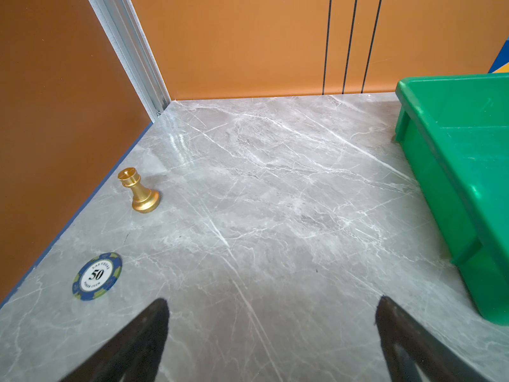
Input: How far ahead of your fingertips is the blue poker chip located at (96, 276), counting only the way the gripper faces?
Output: 3.0 in
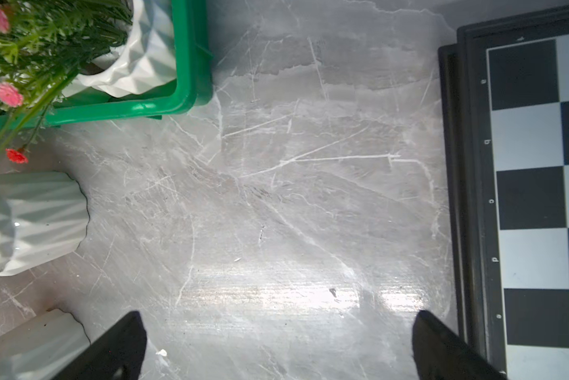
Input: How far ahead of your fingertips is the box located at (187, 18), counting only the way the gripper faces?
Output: 6.0 in
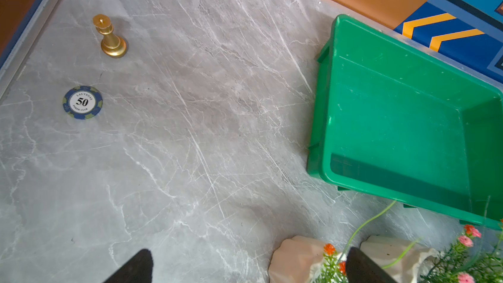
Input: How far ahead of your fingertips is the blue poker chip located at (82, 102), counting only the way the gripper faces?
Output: 7.0 in
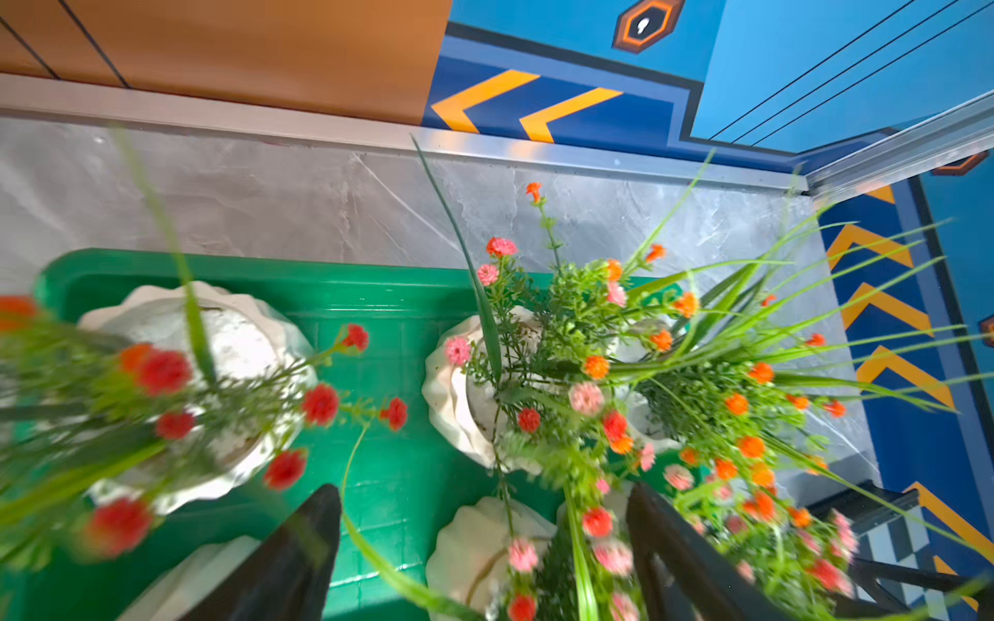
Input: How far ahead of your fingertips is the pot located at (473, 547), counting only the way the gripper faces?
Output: 2.3 in
